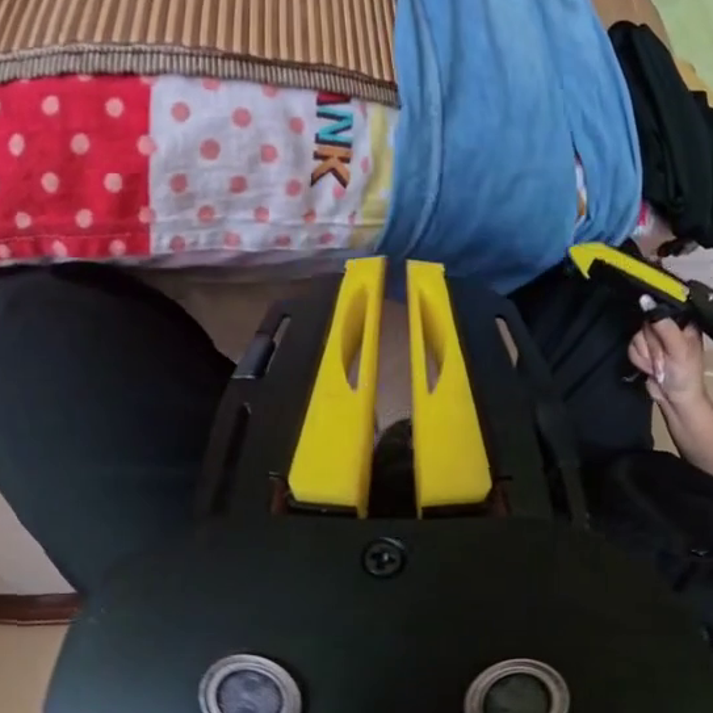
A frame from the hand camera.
1. Depth reading at the blue jeans at (499, 59) in centimeters? No need to be exact.
22
2. Estimate the camera's range to the surface at (651, 118). Report lengths in centimeters. No need to be exact.
37
3. What is the depth value of the surface at (600, 188) in centimeters? No need to be exact.
34
4. which one is more distant the surface at (514, 87) or the surface at (510, 258)
surface at (510, 258)
